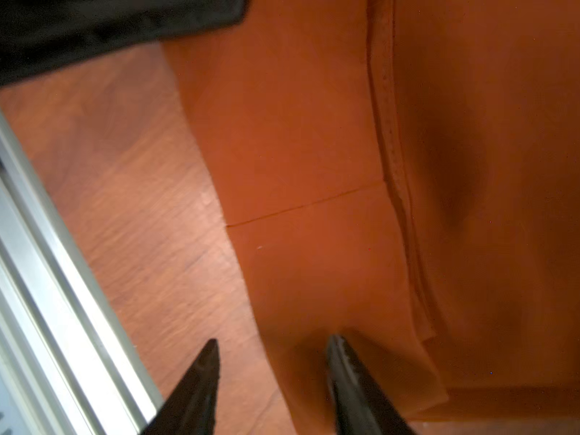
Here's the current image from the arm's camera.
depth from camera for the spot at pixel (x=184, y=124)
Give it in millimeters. 123 mm
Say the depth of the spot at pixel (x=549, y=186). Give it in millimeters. 94 mm
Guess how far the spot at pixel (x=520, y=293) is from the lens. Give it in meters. 0.100 m
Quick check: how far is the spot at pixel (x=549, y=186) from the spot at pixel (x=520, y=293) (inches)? 1.5 in
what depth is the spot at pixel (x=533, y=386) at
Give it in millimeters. 105 mm
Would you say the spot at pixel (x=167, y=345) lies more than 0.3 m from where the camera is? no
